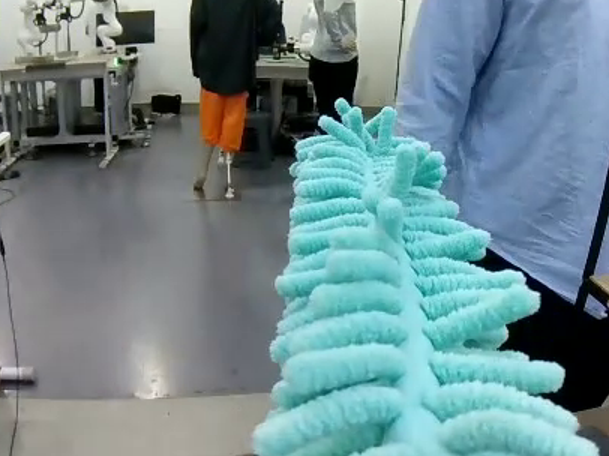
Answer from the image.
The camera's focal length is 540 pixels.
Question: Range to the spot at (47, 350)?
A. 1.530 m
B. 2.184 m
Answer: B

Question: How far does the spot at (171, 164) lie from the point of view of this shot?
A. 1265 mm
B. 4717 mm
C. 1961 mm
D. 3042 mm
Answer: B

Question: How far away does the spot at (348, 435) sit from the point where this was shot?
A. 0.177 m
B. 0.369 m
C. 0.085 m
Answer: C

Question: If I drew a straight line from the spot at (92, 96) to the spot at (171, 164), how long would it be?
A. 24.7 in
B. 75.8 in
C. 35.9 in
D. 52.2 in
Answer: B

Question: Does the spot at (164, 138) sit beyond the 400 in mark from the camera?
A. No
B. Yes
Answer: A

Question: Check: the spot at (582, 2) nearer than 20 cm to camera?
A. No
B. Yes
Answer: A

